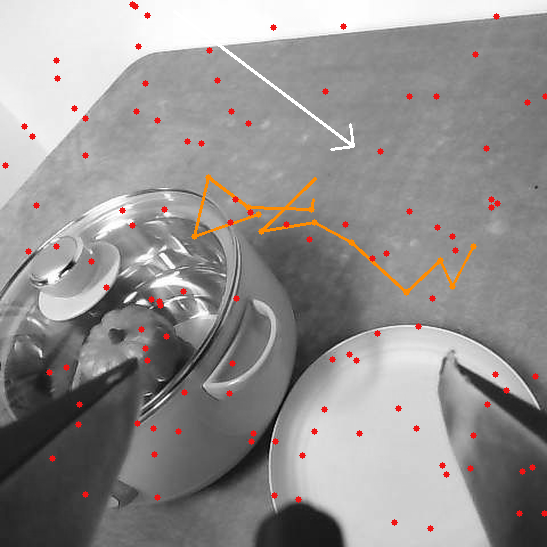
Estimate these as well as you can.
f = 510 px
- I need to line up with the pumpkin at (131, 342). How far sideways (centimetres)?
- Left by 12.8cm.
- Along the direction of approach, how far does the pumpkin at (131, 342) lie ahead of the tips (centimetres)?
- ~24.8cm.
